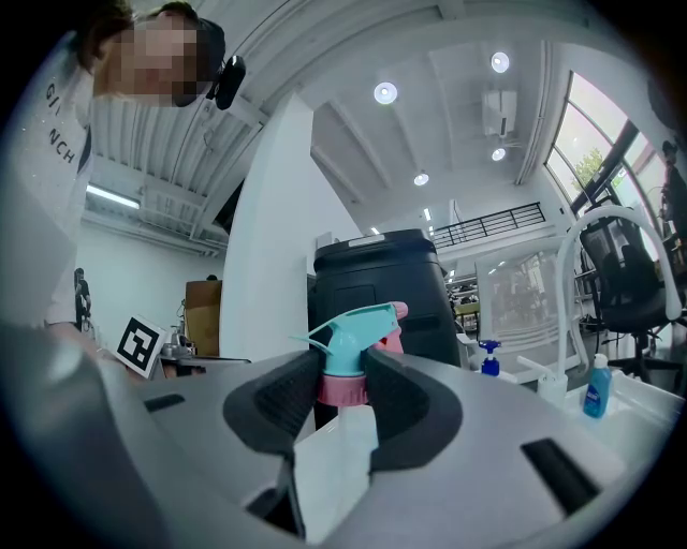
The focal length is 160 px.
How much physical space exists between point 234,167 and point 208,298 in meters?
1.42

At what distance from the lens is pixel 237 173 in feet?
4.89

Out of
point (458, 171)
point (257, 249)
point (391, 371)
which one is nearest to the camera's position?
point (391, 371)

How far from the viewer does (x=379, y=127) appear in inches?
136.33

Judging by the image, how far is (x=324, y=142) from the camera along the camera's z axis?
386.3 cm

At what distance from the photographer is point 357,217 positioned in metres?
6.12

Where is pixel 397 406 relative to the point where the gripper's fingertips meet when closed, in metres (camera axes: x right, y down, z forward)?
(0.034, 0.013, -0.043)

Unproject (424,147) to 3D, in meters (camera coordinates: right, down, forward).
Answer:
(2.402, -3.678, 3.787)

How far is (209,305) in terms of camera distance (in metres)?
1.14

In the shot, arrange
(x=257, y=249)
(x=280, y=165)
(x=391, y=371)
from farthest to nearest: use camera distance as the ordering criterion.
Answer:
(x=280, y=165) → (x=257, y=249) → (x=391, y=371)

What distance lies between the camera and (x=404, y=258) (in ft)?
1.85

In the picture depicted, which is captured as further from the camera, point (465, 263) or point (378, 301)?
point (465, 263)

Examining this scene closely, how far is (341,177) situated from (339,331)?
5.75m

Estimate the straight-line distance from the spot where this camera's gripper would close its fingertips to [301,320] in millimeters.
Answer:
481

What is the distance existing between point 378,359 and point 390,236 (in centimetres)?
50.0

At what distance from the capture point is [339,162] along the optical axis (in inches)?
177.84

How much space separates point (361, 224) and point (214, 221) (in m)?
4.94

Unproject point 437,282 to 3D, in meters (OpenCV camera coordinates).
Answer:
(0.336, 0.038, 0.530)

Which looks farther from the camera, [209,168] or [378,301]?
[209,168]

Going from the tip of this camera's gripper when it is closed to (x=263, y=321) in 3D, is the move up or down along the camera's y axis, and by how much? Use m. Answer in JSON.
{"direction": "down", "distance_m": 0.088}

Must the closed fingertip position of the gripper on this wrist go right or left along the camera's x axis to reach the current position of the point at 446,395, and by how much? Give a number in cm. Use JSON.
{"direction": "right", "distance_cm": 4.3}

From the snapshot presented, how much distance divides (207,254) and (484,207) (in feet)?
28.48

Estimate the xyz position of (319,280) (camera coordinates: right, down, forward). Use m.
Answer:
(-0.101, 0.036, 0.681)

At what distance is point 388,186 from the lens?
5.30m

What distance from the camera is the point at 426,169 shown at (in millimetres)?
4482

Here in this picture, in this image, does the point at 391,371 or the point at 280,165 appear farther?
the point at 280,165

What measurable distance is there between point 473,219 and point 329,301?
6.42 m
